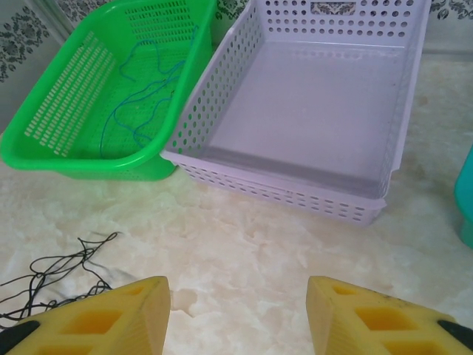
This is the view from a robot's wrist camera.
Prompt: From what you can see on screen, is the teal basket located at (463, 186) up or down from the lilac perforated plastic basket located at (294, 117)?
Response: down

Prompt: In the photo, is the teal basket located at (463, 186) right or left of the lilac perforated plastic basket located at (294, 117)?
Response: right

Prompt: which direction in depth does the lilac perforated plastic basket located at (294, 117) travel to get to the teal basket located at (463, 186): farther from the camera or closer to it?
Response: closer

